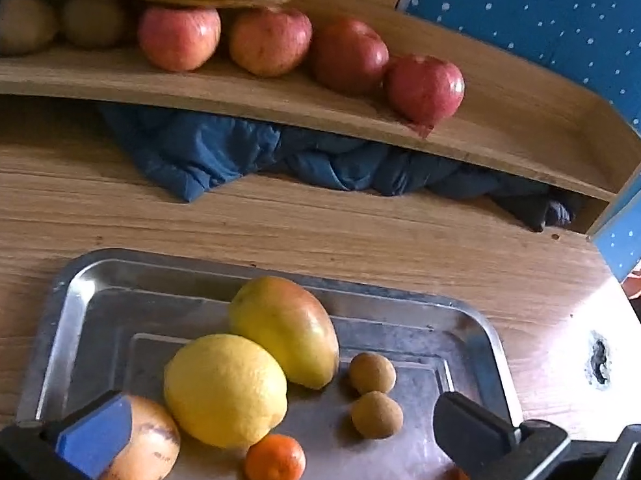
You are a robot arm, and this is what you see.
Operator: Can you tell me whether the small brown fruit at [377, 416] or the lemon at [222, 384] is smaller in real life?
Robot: The small brown fruit
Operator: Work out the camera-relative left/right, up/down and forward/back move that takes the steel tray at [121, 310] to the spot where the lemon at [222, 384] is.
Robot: Right 7.1 cm, then down 2.9 cm, then back 6.4 cm
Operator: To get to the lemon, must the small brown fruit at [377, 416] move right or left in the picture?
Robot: Left
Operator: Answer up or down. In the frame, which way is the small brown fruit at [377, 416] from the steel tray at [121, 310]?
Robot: Down
